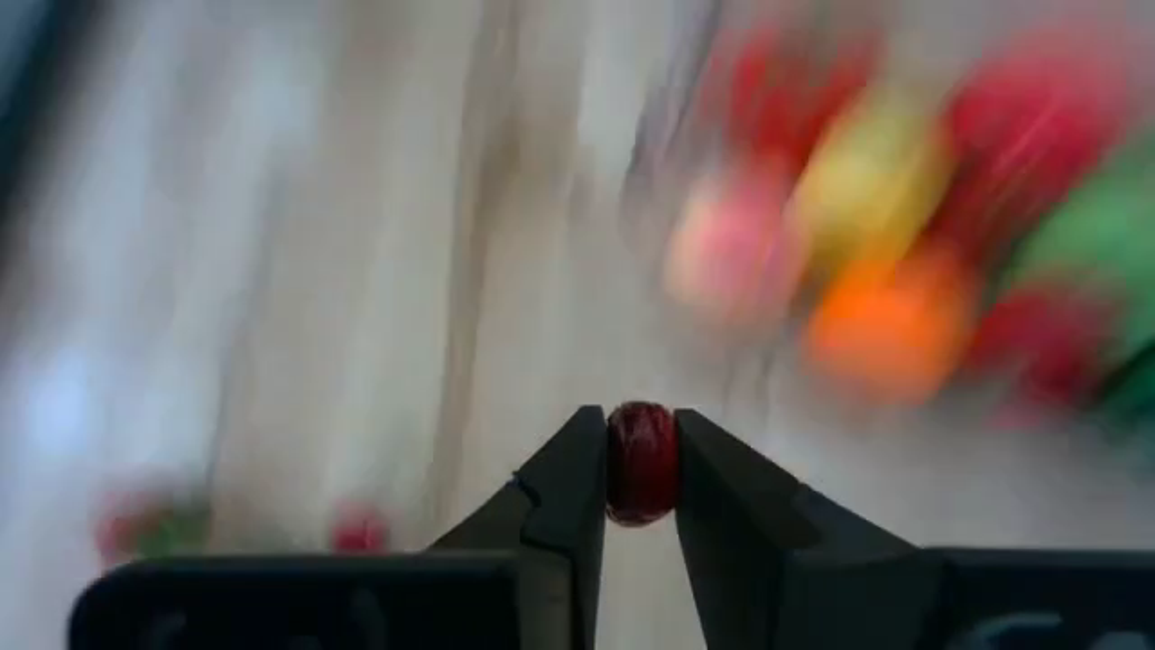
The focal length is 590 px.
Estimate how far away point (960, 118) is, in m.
0.207
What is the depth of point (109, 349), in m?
0.256
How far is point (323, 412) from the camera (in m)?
0.241
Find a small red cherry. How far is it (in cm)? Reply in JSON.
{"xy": [358, 531], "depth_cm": 22.2}
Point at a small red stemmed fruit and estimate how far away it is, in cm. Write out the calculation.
Location: (643, 434)
Edge pixels: (643, 403), (643, 524)
Size in pixels = 524 − 403 = 121 px
Physical size ≈ 2.0 cm
Distance = focal length × physical size ÷ size in pixels = 590 × 2.0 ÷ 121 = 9.8 cm
